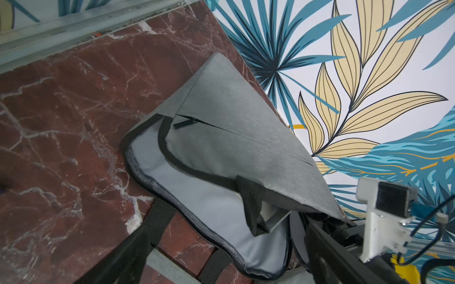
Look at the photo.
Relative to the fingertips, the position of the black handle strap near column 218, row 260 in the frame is lower.
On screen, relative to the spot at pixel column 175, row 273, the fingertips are higher.
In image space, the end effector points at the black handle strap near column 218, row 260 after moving down.
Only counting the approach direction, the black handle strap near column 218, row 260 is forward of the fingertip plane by 10.6 centimetres.
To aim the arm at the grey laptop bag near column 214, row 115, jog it 2.0 centimetres to the left and 1.1 centimetres up.
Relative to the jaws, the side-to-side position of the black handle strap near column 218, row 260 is 1.5 centimetres to the left.
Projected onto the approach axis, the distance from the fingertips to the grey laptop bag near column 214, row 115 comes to 17.1 centimetres.
